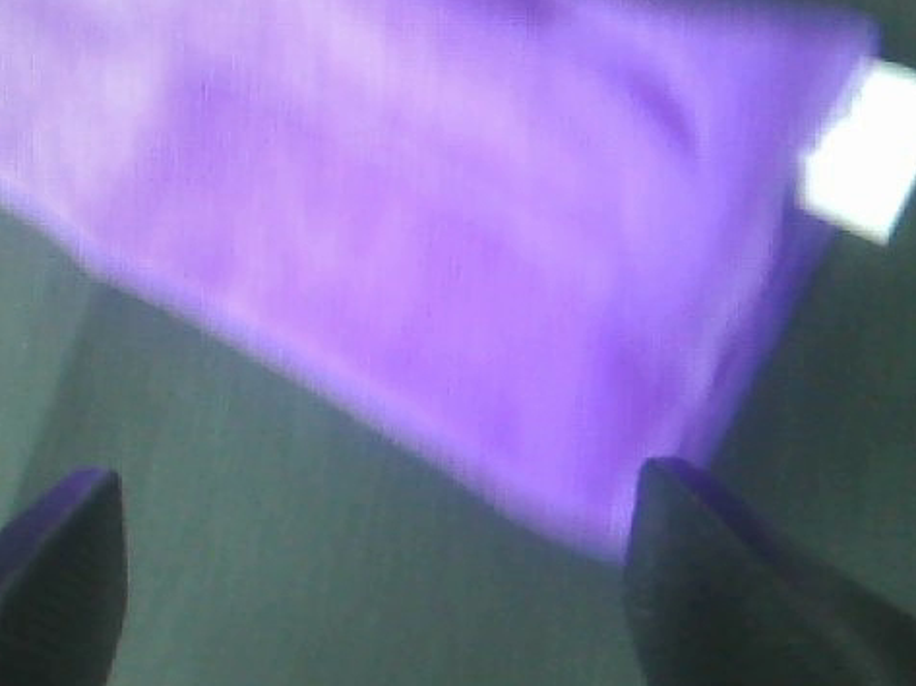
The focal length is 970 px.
Q: What distance along the pointing axis separates the jaws from the white tag @ column 862, row 167?
a) 32 millimeters
b) 97 millimeters
c) 56 millimeters
A: b) 97 millimeters
Q: Horizontally speaking, is the white tag @ column 862, row 167 right of the tool tip?
a) No
b) Yes
A: b) Yes
